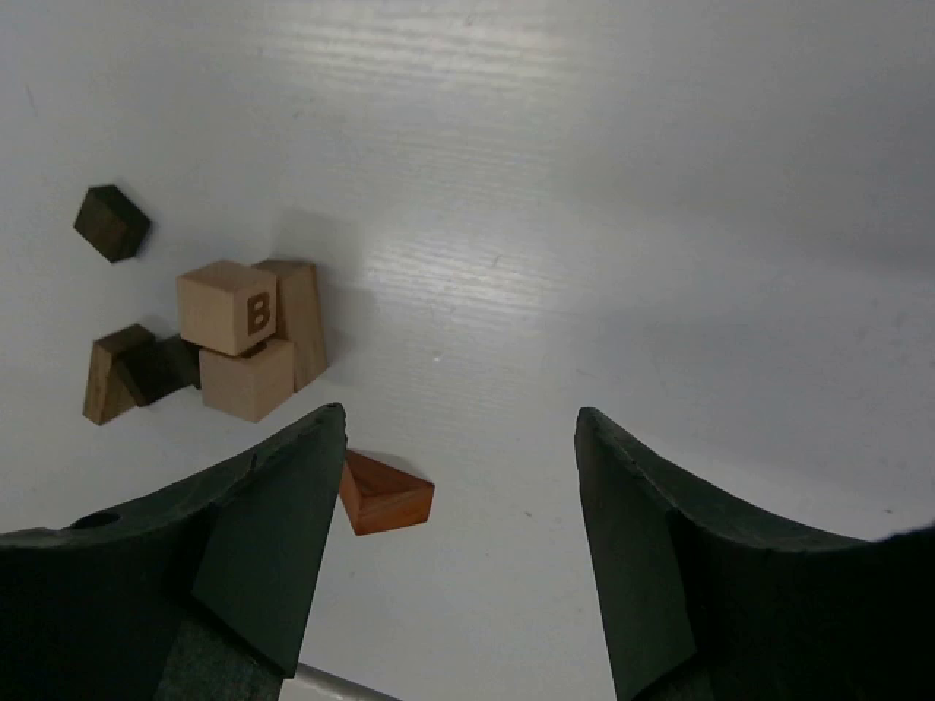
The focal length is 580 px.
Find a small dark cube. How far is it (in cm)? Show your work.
Location: (111, 222)
Edge pixels: (92, 243), (131, 202)
Apparent span = √((131 − 92)² + (243 − 202)²) = 57 px
Actual span ≈ 3.2 cm
Depth = focal length × actual span ÷ apparent span = 580 × 3.2 ÷ 57 = 32.6 cm
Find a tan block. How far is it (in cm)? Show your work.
Location: (297, 291)
Edge pixels: (283, 261), (318, 374)
Apparent span = √((318 − 283)² + (374 − 261)²) = 118 px
Actual span ≈ 6.1 cm
Depth = focal length × actual span ÷ apparent span = 580 × 6.1 ÷ 118 = 30.0 cm
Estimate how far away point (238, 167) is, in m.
0.28
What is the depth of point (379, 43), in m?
0.24
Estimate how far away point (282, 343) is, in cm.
27.1
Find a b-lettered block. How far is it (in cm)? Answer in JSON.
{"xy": [225, 298], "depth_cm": 23.7}
